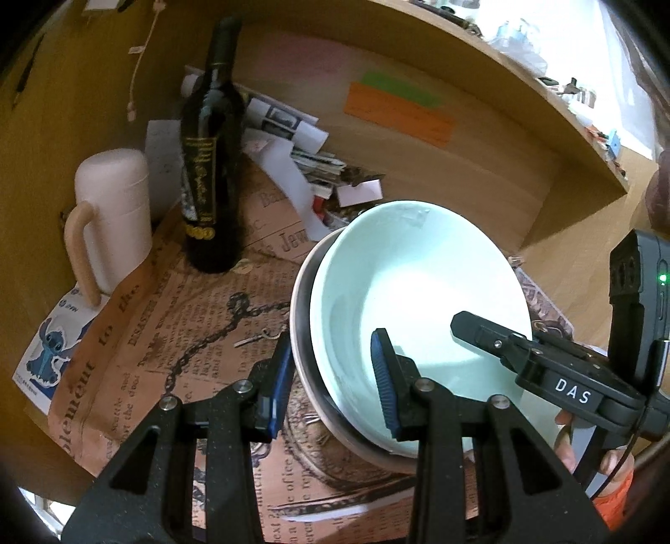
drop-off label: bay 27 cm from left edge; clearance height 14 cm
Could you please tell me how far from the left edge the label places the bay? 27 cm
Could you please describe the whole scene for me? A pale bowl rests inside a metallic-looking one on a surface covered with brown, newspaper-style printed paper. A dark bottle, a light pink mug-like container and some rolled papers stand behind them, beneath a curved-looking wooden shelf. Black gripper jaws reach in from the bottom, and a hand holding another black device marked DAS is on the right.
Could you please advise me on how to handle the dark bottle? Hold it firmly around the body and keep it upright, as it may be made of glass and could break if it tips over.
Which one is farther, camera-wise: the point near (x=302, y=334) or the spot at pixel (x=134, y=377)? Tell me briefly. Farther: the spot at pixel (x=134, y=377)
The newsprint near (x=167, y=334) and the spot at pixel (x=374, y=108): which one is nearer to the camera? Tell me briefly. Going with the newsprint near (x=167, y=334).
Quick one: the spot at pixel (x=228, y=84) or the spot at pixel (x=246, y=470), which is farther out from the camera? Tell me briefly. That's the spot at pixel (x=228, y=84).
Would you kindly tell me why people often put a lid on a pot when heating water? A lid traps heat and steam, so the water boils sooner and less energy is used.
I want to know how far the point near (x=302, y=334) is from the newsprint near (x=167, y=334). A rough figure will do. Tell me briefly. About 18 centimeters, straight-line.
